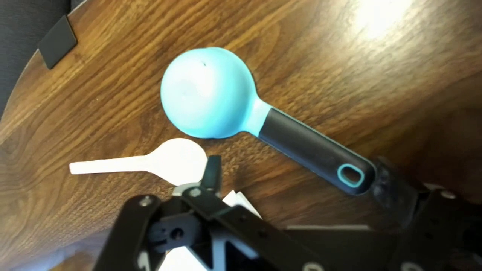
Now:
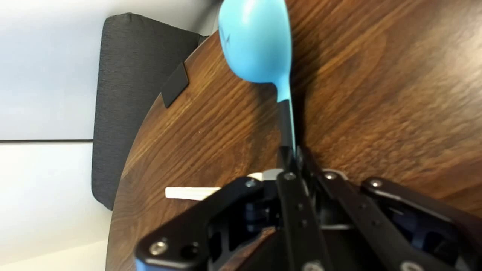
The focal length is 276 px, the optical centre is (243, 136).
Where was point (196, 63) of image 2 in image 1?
[84, 19]
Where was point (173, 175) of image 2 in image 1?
[69, 145]
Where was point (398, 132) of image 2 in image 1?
[286, 110]
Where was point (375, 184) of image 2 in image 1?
on the gripper
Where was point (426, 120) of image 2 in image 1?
[305, 102]
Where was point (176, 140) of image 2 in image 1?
[68, 107]
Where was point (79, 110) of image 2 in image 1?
out of view
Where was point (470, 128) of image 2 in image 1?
[333, 111]
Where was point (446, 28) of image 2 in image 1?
[323, 29]
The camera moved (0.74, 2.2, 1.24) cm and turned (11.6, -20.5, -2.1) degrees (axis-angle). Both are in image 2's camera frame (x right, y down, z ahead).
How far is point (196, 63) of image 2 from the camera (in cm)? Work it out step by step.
Match in image 1: (84, 19)
Lens distortion: small
Without the rotation = (84, 19) rotated by (-11.6, 20.5, 2.1) degrees = (205, 87)
Shift in y = 87 - 63 = 24 px
Pixels from centre = 87 - 136 = -49 px
Depth = (focal length · move down - pixels from centre · move ahead) / shift = (276 · 2.2 - (-49) · 1.24) / 24 = (607.2 - (-60.76)) / 24 = 667.96 / 24 = 27.8 cm
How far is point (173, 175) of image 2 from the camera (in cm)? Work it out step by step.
Match in image 1: (69, 145)
Lens distortion: small
Without the rotation = (69, 145) rotated by (-11.6, 20.5, 2.1) degrees = (182, 193)
Shift in y = 193 - 175 = 18 px
Pixels from centre = 193 - 136 = 57 px
Depth = (focal length · move down - pixels from centre · move ahead) / shift = (276 · 2.2 - 57 · 1.24) / 18 = (607.2 - 70.68) / 18 = 536.52 / 18 = 29.8 cm
